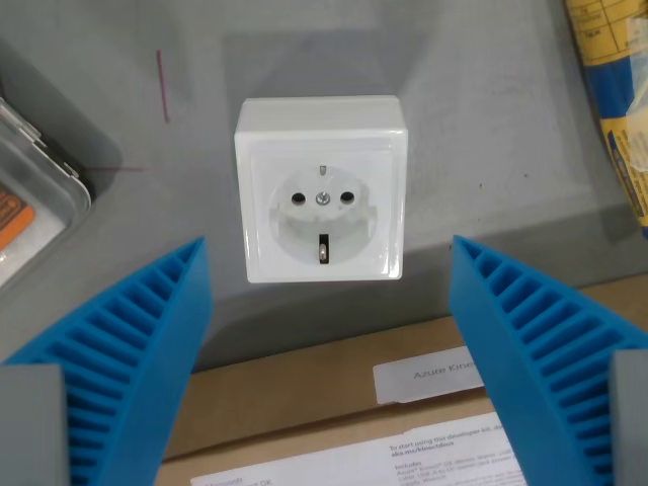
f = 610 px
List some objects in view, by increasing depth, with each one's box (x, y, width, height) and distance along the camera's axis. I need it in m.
- yellow and blue bag: [565, 0, 83, 237], 0.219 m
- white power socket: [235, 96, 173, 186], 0.232 m
- clear plastic case: [0, 98, 91, 191], 0.250 m
- brown cardboard box: [156, 275, 492, 211], 0.271 m

